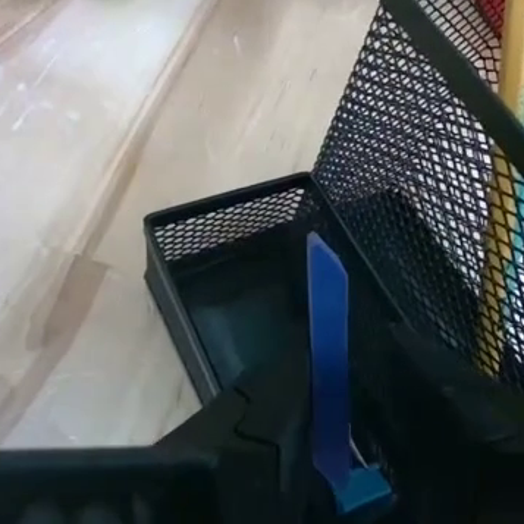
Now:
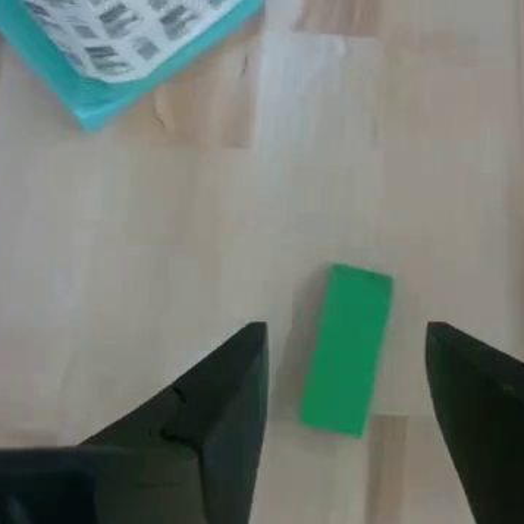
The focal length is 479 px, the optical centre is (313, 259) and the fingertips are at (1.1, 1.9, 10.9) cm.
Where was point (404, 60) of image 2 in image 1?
[17, 89]
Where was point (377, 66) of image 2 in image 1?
out of view
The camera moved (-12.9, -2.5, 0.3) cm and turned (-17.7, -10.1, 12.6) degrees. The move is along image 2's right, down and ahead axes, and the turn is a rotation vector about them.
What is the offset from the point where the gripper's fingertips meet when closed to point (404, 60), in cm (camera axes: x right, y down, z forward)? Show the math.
In image 1: (17, 89)
Lens distortion: small
With the camera's turn undone = (17, 89) rotated by (17.7, 10.1, -12.6) degrees = (44, -6)
Disparity in x = 44 - 404 = -360 px
Pixels from centre = 44 - 313 = -269 px
Depth = (focal length * move right - pixels from centre * move ahead) / disparity = (479 * (-12.9) - (-269) * 0.3) / (-360) = (-6179.1 - (-80.7)) / (-360) = -6098.4 / (-360) = 16.9 cm
Right of the camera = (x - centre x) * depth / focal length = (404 - 313) * 16.9 / 479 = 3.2 cm
Down from the camera = (y - centre y) * depth / focal length = (60 - 259) * 16.9 / 479 = -7.0 cm
From the fingertips = (right, down, depth) - fingertips = (3.2, -7.0, 16.9) - (1.1, 1.9, 10.9) = (2.1, -8.9, 6.0) cm
Would closing now pinch that exact spot? no
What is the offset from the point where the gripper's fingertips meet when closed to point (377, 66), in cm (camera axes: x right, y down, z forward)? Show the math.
In image 1: out of view, so can't triangulate
Depth ~ 16.6 cm
Right of the camera = (x - centre x) * depth / focal length = (377 - 313) * 16.6 / 479 = 2.2 cm
Down from the camera = (y - centre y) * depth / focal length = (66 - 259) * 16.6 / 479 = -6.7 cm
From the fingertips = (right, down, depth) - fingertips = (2.2, -6.7, 16.6) - (1.1, 1.9, 10.9) = (1.1, -8.6, 5.7) cm
Would closing now pinch that exact spot? no
